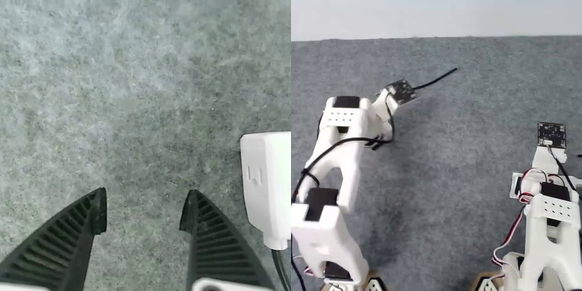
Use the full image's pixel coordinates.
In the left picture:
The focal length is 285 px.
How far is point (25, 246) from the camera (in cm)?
9.1
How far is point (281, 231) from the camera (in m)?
0.132
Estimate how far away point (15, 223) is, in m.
0.155
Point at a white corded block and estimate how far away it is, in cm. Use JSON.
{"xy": [275, 187], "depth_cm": 13.0}
